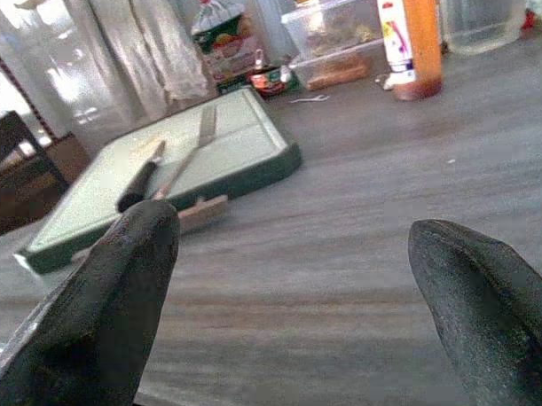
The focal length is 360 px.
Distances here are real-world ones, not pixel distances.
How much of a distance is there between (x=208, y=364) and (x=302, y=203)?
0.466 ft

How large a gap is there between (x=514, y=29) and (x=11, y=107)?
130.4 cm

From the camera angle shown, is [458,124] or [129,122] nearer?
[458,124]

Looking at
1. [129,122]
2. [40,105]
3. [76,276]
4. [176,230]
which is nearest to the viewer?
[76,276]

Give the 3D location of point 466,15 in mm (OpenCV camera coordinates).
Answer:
(241, -232, 437)

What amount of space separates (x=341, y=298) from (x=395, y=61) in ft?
0.93

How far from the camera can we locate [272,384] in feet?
0.54

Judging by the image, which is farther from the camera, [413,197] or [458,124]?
[458,124]

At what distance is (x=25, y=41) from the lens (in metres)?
1.03

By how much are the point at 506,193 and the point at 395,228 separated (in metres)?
0.07

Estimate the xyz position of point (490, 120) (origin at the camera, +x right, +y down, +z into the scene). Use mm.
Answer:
(183, -69, 296)

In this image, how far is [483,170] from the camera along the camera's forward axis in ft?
0.79

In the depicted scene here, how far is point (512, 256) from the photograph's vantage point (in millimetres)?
72

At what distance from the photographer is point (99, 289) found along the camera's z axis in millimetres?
64

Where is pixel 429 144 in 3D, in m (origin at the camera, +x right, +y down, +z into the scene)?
(0.132, -0.049, 0.298)

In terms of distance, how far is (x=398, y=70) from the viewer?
375mm

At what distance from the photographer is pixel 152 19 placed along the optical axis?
30.47 inches

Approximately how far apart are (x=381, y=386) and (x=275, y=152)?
233 millimetres

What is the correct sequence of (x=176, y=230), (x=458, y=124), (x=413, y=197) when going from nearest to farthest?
(x=176, y=230), (x=413, y=197), (x=458, y=124)

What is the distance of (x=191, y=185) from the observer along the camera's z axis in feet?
1.11

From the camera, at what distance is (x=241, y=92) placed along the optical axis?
0.61 meters

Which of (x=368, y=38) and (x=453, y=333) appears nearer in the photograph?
(x=453, y=333)

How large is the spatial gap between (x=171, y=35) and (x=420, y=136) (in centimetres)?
65.6
